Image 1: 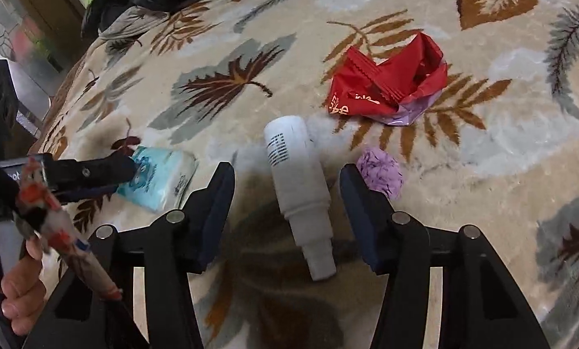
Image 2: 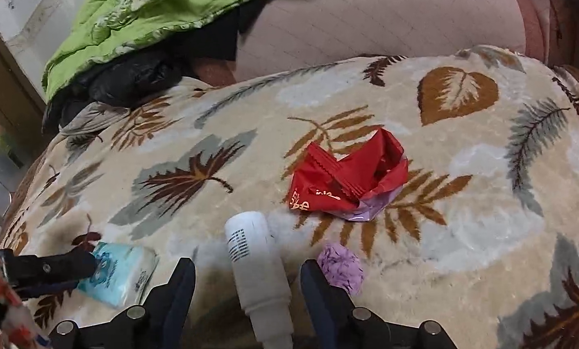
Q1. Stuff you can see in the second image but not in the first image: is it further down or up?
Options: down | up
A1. up

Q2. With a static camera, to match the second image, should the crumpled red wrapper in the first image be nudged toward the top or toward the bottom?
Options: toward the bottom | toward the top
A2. toward the bottom

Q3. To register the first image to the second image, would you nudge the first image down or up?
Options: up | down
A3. down

